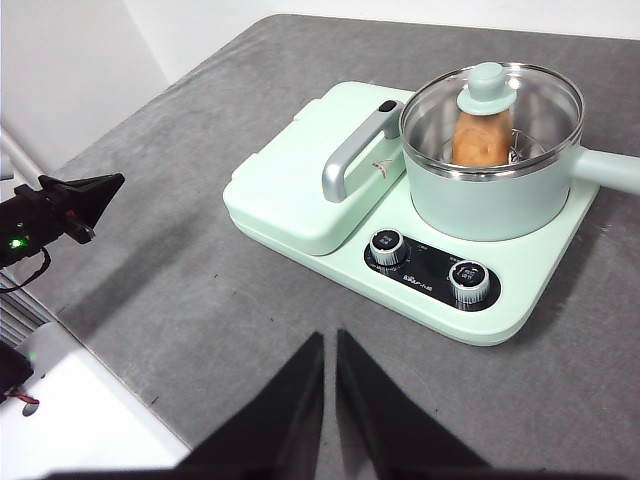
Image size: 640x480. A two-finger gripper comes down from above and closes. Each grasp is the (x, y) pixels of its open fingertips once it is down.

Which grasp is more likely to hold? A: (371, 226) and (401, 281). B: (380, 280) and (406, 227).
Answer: A

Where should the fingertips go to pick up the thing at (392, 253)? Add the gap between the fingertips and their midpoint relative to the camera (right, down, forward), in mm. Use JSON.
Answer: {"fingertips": [[360, 236], [419, 266]], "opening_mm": 72, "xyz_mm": [59, 12, 439]}

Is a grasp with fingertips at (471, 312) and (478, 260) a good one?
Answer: Yes

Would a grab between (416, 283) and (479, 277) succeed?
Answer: No

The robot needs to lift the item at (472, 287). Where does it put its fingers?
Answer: [[437, 284], [503, 285]]

